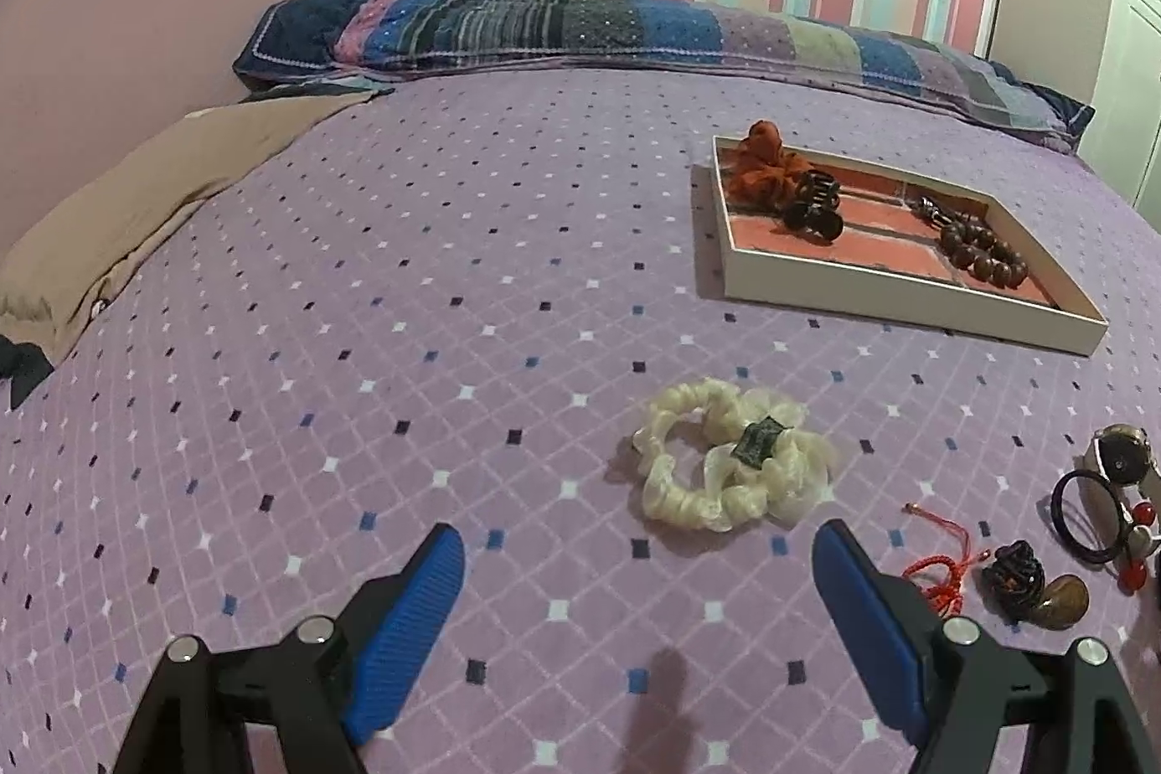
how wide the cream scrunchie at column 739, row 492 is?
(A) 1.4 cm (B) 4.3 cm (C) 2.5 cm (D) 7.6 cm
(D)
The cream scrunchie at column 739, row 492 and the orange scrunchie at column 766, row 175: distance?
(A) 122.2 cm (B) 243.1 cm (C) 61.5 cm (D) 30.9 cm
(D)
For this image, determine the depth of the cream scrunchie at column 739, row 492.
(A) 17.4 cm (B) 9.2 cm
(A)
